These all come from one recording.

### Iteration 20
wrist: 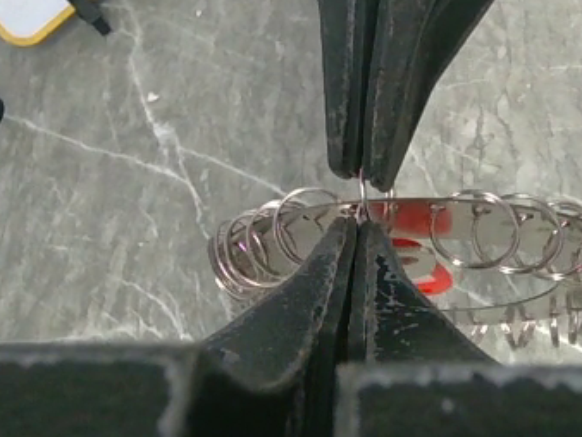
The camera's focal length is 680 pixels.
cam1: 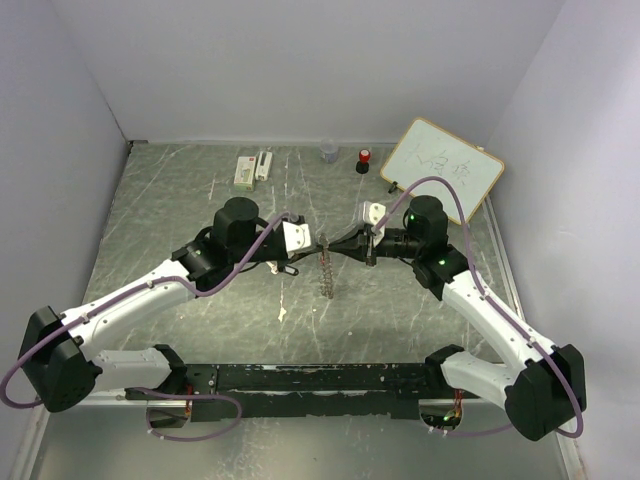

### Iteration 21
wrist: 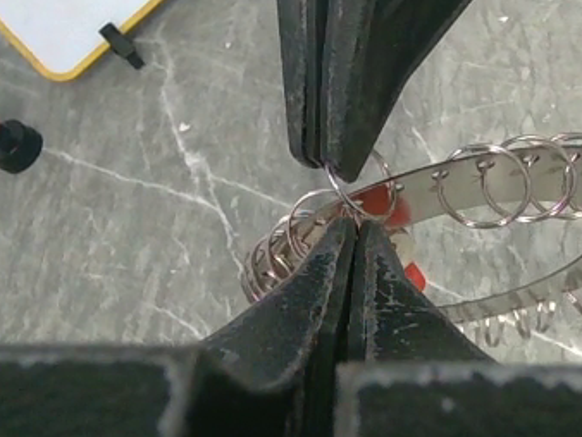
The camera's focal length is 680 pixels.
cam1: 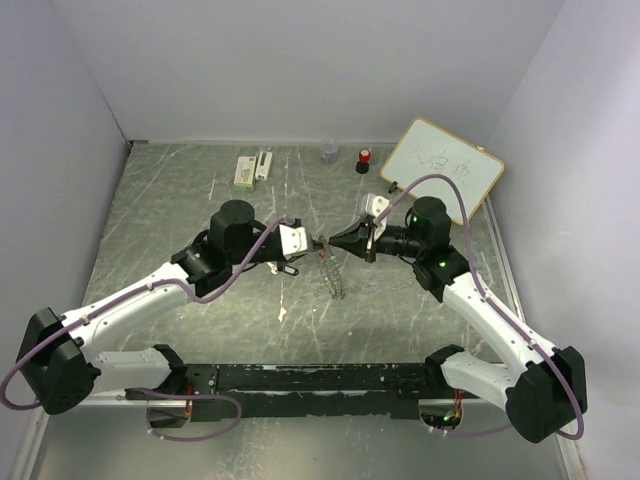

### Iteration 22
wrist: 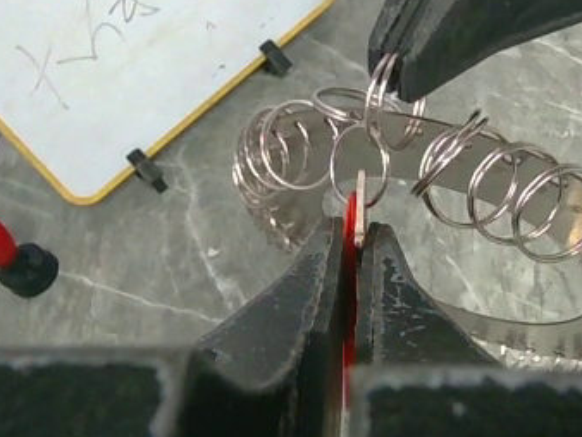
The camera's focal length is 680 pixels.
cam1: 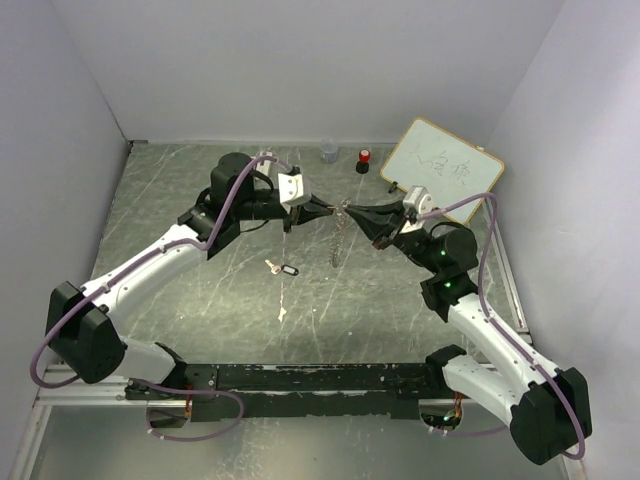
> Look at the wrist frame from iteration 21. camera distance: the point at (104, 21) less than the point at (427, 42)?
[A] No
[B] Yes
[A] No
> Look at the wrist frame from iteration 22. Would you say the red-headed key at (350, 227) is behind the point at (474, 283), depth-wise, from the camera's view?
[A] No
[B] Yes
[A] No
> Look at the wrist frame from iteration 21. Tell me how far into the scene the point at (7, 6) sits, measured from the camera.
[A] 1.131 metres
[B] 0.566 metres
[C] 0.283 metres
[B] 0.566 metres
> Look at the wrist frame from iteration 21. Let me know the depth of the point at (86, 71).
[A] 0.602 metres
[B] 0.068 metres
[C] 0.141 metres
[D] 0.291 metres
[A] 0.602 metres
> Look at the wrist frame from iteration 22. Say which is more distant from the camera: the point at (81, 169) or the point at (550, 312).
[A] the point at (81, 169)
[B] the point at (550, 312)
[A] the point at (81, 169)
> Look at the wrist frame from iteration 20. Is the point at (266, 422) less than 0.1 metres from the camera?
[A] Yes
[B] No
[A] Yes
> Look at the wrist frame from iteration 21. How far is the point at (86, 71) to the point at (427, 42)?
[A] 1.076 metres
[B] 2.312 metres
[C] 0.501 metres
[C] 0.501 metres
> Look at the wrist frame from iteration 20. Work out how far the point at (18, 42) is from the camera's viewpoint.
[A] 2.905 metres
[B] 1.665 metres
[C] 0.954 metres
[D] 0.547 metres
[D] 0.547 metres
